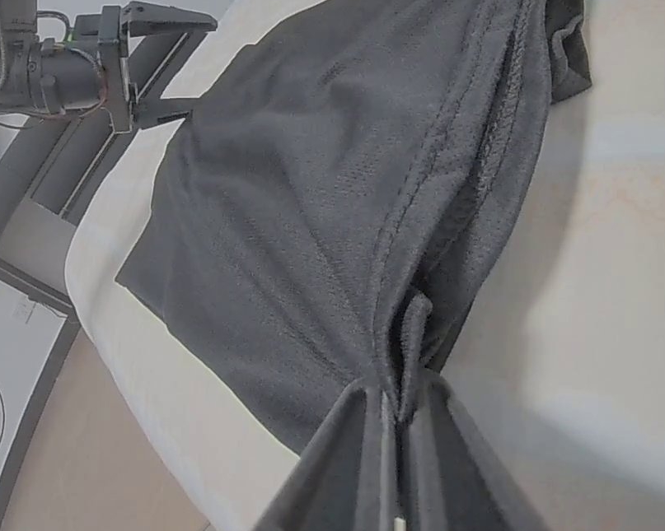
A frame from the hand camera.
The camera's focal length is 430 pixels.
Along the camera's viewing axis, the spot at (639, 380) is 7.4 centimetres out.
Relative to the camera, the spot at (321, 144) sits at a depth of 15.9 centimetres.
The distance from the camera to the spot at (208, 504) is 16.8 centimetres.
